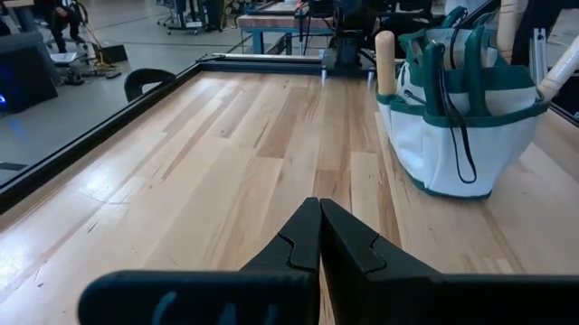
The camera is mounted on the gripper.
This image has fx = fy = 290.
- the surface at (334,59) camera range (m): 0.737
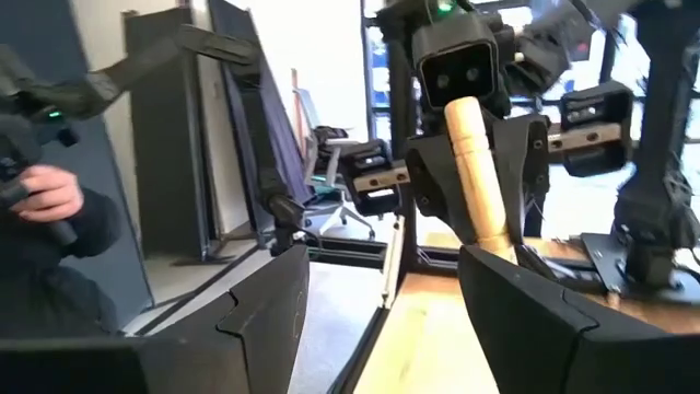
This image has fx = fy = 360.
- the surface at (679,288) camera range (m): 0.500
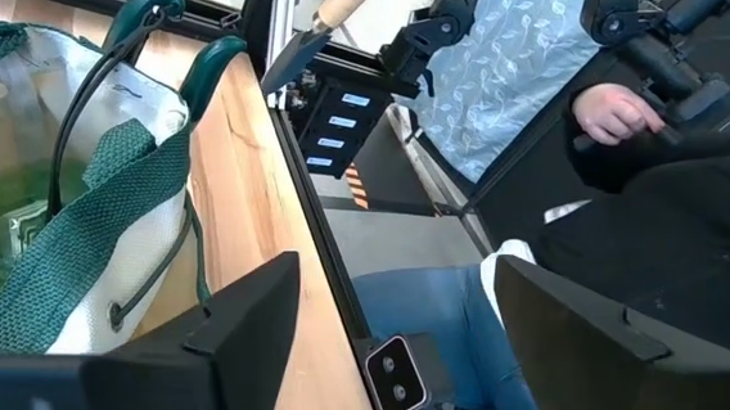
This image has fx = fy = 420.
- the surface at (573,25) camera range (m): 1.725
